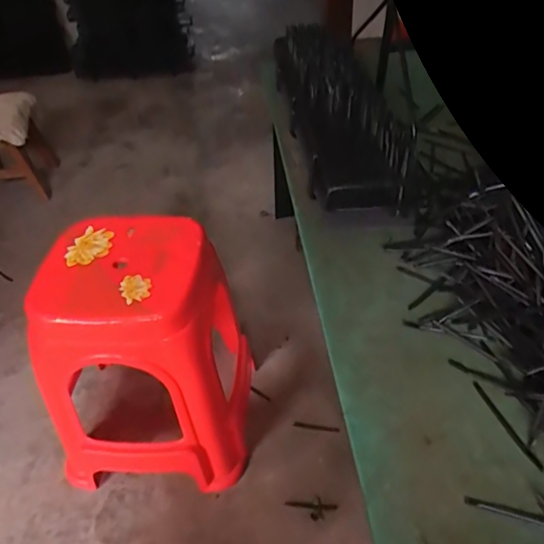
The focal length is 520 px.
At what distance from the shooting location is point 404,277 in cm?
67.2

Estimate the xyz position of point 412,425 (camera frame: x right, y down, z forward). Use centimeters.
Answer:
(14.0, 15.3, 51.8)

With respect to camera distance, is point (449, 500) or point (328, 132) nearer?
point (449, 500)

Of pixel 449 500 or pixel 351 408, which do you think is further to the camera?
pixel 351 408

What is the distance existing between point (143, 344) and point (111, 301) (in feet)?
0.292

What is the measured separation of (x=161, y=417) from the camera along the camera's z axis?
1.289m

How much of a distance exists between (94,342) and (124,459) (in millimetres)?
298

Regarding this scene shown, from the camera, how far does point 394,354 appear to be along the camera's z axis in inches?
23.13

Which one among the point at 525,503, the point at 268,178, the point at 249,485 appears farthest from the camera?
the point at 268,178

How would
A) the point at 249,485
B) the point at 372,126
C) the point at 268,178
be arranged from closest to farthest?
1. the point at 372,126
2. the point at 249,485
3. the point at 268,178

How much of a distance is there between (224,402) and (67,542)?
0.415 metres

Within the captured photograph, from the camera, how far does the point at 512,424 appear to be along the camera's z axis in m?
0.512

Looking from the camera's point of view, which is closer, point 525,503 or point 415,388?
point 525,503

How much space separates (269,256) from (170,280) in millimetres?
699

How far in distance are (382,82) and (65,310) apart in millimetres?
651

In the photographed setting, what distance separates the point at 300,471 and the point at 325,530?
0.417 ft

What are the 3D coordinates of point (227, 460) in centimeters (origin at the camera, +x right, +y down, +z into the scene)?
(-9.2, 38.7, 106.9)

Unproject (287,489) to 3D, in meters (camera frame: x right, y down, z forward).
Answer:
(0.032, 0.445, 1.067)

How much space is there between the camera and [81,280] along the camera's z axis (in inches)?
35.89

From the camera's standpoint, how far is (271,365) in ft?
4.285

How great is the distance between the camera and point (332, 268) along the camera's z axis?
0.698 m

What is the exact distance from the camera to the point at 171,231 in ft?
3.065

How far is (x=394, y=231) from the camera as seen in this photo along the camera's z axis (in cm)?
73.2
